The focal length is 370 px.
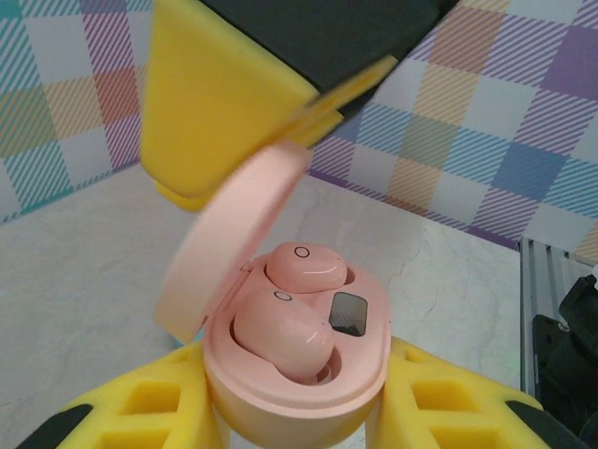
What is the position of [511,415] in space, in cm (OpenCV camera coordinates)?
(4.0, 3.5, 6.6)

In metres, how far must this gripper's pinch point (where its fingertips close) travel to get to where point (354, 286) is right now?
0.025

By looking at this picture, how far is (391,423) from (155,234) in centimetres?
54.0

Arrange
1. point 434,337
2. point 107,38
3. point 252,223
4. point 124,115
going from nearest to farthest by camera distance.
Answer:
point 252,223 → point 434,337 → point 107,38 → point 124,115

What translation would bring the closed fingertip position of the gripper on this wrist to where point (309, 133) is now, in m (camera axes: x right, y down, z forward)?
(0.004, -0.063, 0.019)

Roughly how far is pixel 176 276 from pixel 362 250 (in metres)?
0.543

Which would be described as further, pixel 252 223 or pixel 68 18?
pixel 68 18

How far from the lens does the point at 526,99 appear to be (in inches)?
22.90

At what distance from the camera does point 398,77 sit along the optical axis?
0.656 meters

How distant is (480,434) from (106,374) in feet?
1.309

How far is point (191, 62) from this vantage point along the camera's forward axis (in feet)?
0.219

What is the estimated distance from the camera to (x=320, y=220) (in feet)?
2.104

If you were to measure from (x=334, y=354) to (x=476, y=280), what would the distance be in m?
0.566

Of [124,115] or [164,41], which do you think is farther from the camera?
[124,115]

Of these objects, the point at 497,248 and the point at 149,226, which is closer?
the point at 149,226

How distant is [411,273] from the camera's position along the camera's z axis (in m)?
0.559

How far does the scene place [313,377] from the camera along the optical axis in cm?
7.0

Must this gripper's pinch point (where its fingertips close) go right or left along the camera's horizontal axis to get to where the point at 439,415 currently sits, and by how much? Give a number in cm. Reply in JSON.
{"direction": "right", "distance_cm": 2.5}

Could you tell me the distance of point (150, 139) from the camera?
0.077 m

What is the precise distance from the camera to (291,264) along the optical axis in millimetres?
91

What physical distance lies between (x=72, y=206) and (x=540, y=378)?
69.4 centimetres

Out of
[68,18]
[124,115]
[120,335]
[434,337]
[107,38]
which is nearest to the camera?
[120,335]

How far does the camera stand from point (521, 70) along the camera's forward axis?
567mm

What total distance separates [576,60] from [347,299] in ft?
2.136

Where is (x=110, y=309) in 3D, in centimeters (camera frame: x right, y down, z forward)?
(-21.9, 10.0, 43.6)

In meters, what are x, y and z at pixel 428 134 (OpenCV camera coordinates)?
(0.249, -0.169, 0.677)

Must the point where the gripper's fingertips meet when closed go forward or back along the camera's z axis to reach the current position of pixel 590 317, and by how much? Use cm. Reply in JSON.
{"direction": "forward", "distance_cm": 26.0}
